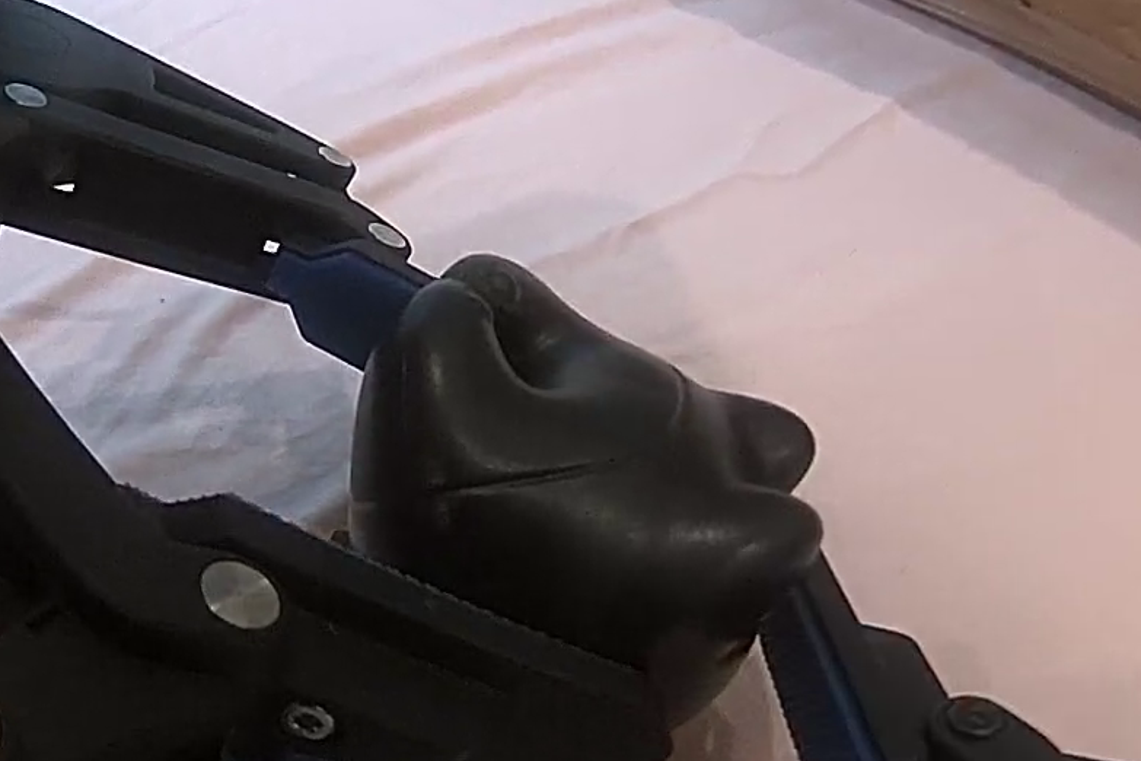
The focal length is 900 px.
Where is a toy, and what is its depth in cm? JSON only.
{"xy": [558, 462], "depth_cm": 8.8}
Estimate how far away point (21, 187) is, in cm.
10.5
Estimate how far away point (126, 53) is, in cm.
13.9
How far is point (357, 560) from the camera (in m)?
0.07
